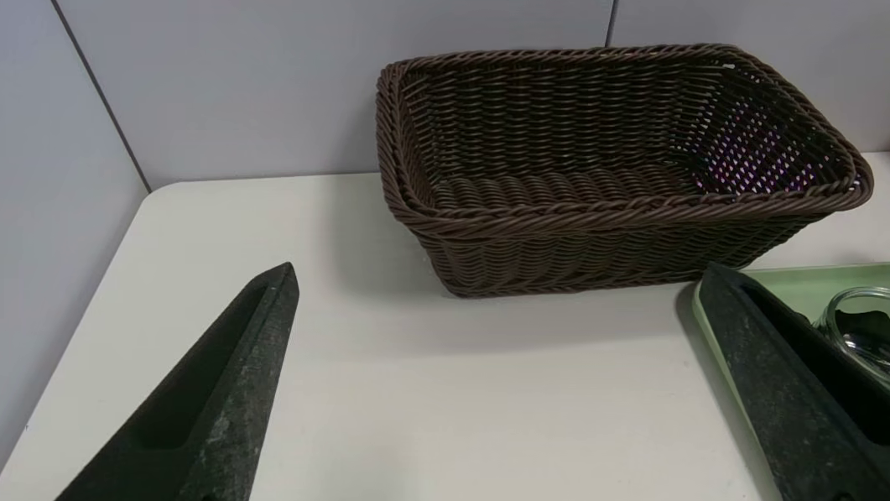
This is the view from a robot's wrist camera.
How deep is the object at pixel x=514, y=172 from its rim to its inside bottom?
94 millimeters
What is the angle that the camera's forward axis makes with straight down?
47 degrees
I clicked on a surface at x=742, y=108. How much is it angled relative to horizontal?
79 degrees
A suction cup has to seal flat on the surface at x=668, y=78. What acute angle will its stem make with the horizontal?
1 degree
